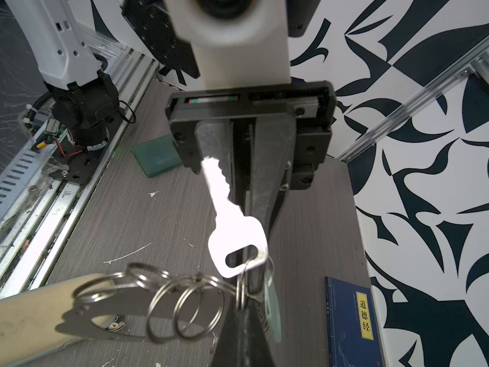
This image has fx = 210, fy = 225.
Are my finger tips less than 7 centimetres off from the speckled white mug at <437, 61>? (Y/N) No speckled white mug visible.
Determine if the end effector, advanced 3 centimetres along its pointing direction, would still be short of the key at <235, 233>. (Y/N) N.
